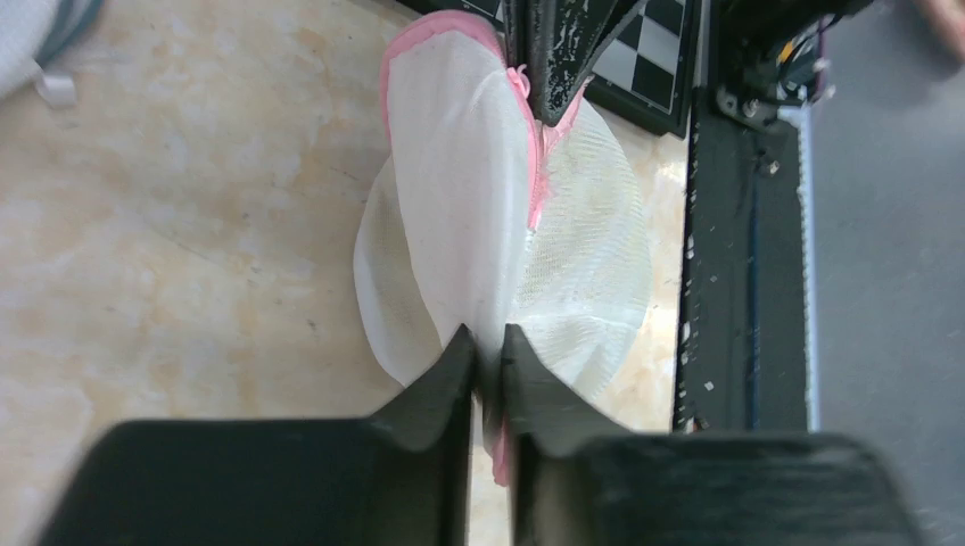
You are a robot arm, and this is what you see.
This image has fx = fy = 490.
### The white fabric at [25, 36] — how far ahead of the fingertips along the approach axis? (in cm)
The remaining forward travel before the fingers are even with the white fabric at [25, 36] is 12.2cm.

### Which way is the white fabric at [25, 36], left or right of the gripper jaws?
To bring the tool in line with the white fabric at [25, 36], nudge it left.

